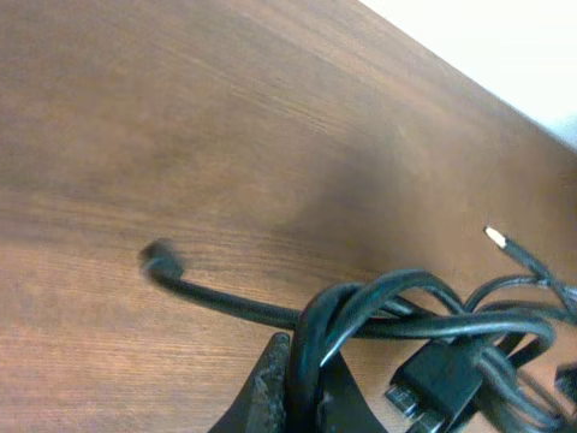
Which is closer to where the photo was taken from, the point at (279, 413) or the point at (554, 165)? point at (279, 413)
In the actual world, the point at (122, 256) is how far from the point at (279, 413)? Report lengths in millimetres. 244
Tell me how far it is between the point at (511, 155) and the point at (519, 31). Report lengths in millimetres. 204
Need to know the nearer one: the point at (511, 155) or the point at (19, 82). point at (19, 82)
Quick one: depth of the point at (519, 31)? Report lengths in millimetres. 577
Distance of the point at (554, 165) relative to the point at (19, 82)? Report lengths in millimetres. 886
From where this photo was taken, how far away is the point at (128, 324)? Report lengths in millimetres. 265
